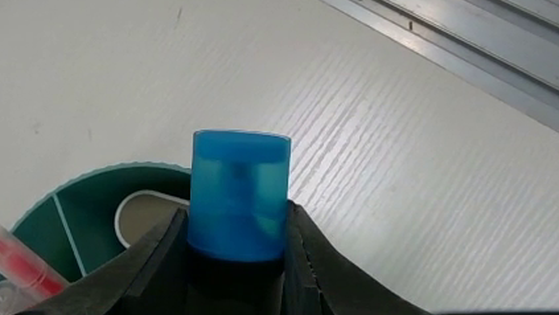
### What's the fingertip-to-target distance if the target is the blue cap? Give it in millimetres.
25

